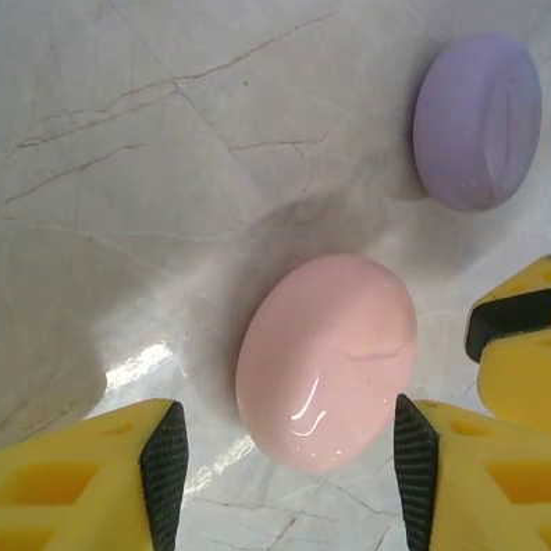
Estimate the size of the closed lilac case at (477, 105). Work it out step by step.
True span ≈ 4.7 cm
Edge pixels: (477, 35), (477, 210)
Span in the image = 210 - 35 = 175 px
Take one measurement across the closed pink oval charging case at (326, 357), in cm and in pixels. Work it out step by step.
True span ≈ 4.6 cm
Edge pixels: (277, 460), (372, 262)
Span in the image = √((372 - 277)² + (460 - 262)²) = 220 px
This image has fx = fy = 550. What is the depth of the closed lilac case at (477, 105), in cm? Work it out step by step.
Distance = focal length × true span / span in the image = 550 × 4.7 / 175 = 14.8 cm
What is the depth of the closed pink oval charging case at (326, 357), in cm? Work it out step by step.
Distance = focal length × true span / span in the image = 550 × 4.6 / 220 = 11.5 cm
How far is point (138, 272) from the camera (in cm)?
9.9
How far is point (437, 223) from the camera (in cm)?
17.0
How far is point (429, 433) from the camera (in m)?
0.075
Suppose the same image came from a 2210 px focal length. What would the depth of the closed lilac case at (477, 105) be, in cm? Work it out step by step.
Distance = focal length × true span / span in the image = 2210 × 4.7 / 175 = 59.4 cm
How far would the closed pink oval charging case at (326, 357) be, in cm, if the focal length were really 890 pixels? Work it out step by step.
Distance = focal length × true span / span in the image = 890 × 4.6 / 220 = 18.6 cm
